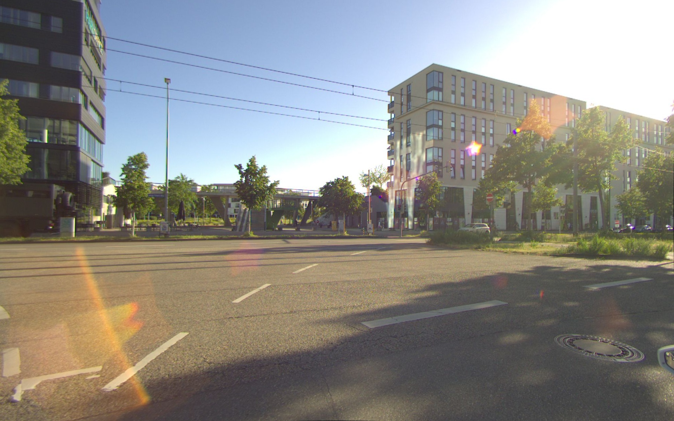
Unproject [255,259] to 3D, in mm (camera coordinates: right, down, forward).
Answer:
(-2482, 1329, 10196)

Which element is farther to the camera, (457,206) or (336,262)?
(457,206)

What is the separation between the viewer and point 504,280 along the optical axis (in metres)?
7.80

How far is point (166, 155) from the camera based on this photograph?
974 inches

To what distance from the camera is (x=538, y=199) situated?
146 feet

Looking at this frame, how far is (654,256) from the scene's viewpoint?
13.1 metres

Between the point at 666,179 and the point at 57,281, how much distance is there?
46.4m

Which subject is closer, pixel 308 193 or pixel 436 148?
pixel 436 148

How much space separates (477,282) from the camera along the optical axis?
7.60m

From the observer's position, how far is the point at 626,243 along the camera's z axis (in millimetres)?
14276

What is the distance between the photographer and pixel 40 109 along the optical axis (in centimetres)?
3342

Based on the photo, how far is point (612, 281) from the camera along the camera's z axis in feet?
25.9

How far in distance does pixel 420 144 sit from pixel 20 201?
4892cm

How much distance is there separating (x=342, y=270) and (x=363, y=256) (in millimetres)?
2947

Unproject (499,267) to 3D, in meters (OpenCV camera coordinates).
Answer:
(4.53, 1.47, 9.82)

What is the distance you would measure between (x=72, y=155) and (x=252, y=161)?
25.1 meters

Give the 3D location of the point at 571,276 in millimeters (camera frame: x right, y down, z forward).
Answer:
(5771, 1514, 8606)

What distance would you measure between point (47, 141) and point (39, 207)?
13.2 meters

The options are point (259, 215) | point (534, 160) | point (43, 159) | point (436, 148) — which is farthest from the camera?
point (436, 148)

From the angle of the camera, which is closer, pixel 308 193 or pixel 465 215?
pixel 465 215

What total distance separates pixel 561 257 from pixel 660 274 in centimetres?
320

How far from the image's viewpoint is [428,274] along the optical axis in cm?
861

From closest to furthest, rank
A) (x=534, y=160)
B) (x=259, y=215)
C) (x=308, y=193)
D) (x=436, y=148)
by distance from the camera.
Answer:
(x=534, y=160), (x=259, y=215), (x=436, y=148), (x=308, y=193)
